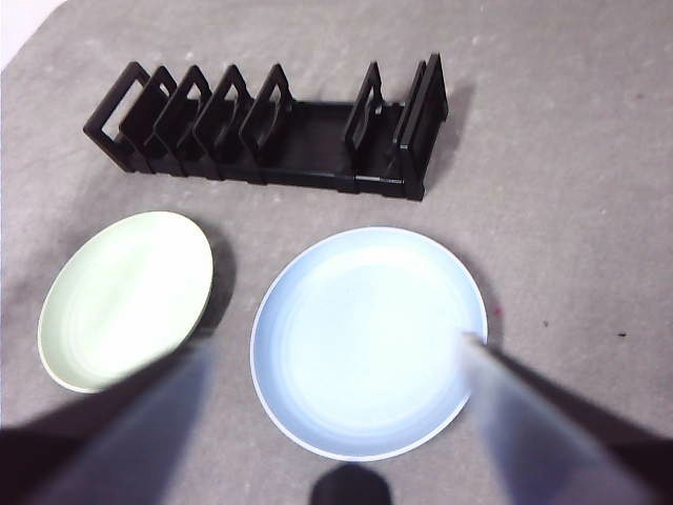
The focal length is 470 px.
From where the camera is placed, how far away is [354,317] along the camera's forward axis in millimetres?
425

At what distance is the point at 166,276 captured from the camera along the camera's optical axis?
1.684 ft

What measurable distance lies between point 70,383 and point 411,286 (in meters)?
0.334

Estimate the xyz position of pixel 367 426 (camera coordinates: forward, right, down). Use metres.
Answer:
(0.375, 0.018, 0.139)

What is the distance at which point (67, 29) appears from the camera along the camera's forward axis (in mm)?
873

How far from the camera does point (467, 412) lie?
0.361 m

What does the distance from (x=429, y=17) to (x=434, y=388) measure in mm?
465

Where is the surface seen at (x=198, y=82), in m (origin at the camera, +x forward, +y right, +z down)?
(0.574, -0.177, -0.203)

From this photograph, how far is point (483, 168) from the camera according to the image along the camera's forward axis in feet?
1.522

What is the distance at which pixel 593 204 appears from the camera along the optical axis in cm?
41.1

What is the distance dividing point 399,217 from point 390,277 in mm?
66

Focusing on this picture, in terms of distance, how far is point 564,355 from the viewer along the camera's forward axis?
35.9 cm

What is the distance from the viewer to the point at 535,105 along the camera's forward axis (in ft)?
1.582

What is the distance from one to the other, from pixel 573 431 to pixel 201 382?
8.4cm

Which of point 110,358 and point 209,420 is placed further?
point 110,358

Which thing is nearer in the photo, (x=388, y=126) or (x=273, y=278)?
(x=273, y=278)

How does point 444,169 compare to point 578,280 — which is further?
point 444,169

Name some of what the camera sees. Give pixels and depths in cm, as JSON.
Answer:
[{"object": "blue plate", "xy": [369, 339], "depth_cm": 41.1}]
